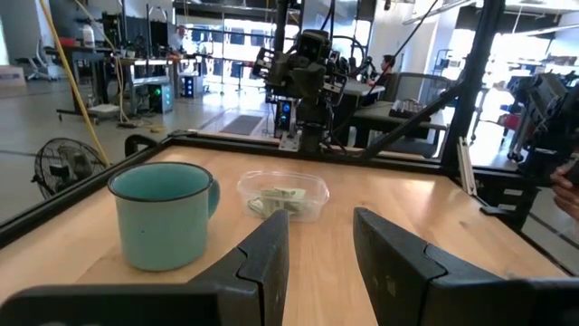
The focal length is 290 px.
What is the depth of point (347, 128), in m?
1.25
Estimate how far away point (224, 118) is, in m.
4.12
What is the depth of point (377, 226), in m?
0.09
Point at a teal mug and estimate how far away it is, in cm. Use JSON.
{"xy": [166, 186], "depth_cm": 38.6}
